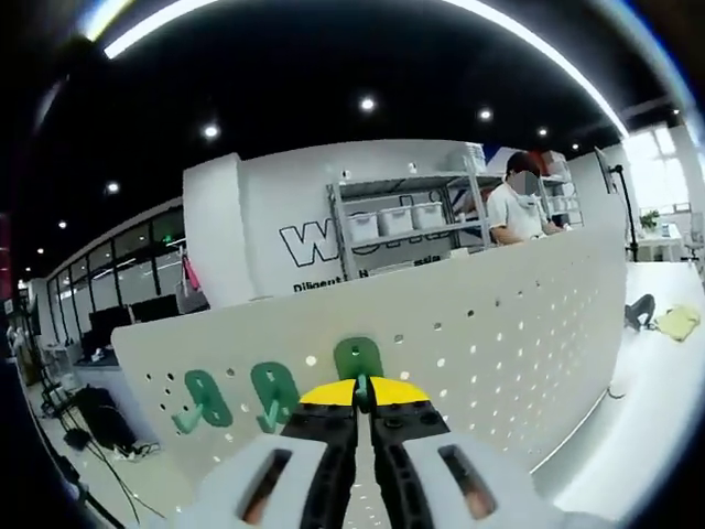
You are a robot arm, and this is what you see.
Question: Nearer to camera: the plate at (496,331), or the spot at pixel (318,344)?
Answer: the spot at pixel (318,344)

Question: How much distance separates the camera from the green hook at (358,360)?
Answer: 0.12 m

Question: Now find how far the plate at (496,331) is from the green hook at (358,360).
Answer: 0.10 m

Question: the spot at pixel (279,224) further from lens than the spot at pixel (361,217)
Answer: yes

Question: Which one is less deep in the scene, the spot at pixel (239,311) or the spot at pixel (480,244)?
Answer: the spot at pixel (239,311)

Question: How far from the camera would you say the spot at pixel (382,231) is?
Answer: 2.11 m

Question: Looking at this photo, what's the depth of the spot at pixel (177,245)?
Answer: 2.60 m

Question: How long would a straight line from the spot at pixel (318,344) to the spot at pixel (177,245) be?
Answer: 3.59 m

